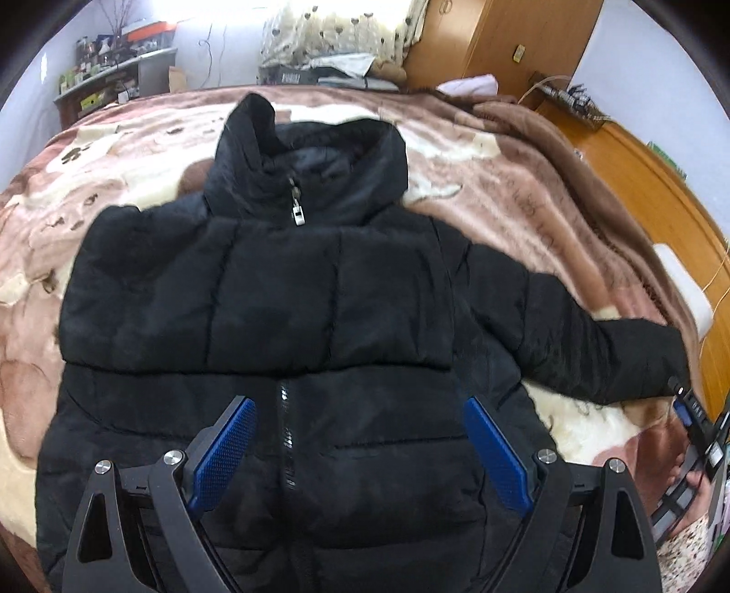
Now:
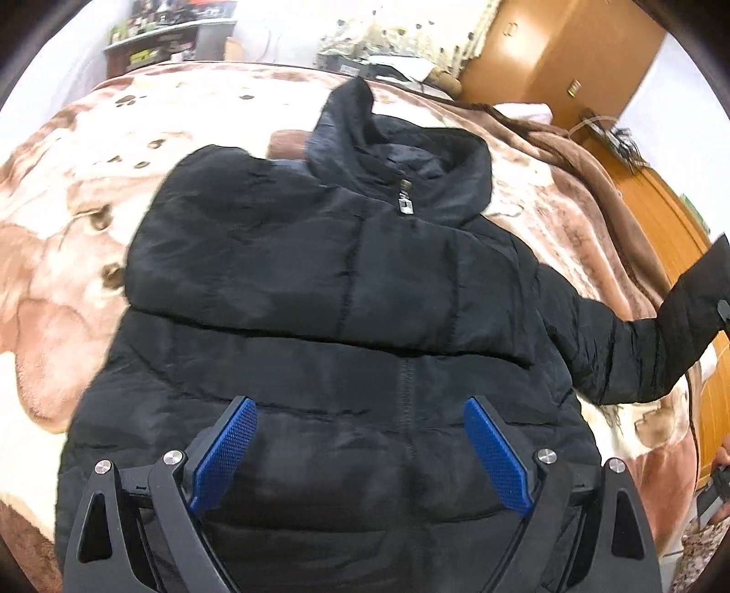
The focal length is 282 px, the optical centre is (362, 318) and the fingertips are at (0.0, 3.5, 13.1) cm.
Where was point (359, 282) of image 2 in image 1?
[221, 311]
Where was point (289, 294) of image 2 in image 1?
[162, 334]
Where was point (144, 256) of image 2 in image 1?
[68, 318]
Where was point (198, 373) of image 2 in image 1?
[112, 412]
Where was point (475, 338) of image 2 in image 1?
[359, 349]
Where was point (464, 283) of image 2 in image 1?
[345, 289]
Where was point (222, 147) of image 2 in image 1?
[116, 207]
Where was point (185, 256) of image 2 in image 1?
[94, 313]
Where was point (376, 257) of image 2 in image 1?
[241, 282]
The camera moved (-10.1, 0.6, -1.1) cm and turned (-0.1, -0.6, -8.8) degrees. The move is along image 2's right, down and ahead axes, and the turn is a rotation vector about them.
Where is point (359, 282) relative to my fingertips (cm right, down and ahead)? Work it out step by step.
In image 1: (221, 311)
Lens distortion: too large to triangulate
Estimated depth ≈ 20.9 cm
Right of the camera = (x - centre x) · depth / focal length = (359 - 362) · 20.9 / 282 = -0.2 cm
Down from the camera = (y - centre y) · depth / focal length = (282 - 318) · 20.9 / 282 = -2.7 cm
Offset = (right, down, depth) - fingertips = (-0.2, -2.7, 20.9) - (0.0, 3.5, 13.1) = (-0.2, -6.2, 7.8) cm
If I closed now, would that point be between the fingertips? no
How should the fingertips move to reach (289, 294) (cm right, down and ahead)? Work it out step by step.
In image 1: (162, 334)
Lens distortion: too large to triangulate
Estimated depth ≈ 19.2 cm
Right of the camera = (x - centre x) · depth / focal length = (289 - 362) · 19.2 / 282 = -5.0 cm
Down from the camera = (y - centre y) · depth / focal length = (294 - 318) · 19.2 / 282 = -1.6 cm
Offset = (right, down, depth) - fingertips = (-5.0, -1.6, 19.2) - (0.0, 3.5, 13.1) = (-5.0, -5.1, 6.1) cm
If I closed now, would that point be between the fingertips? no
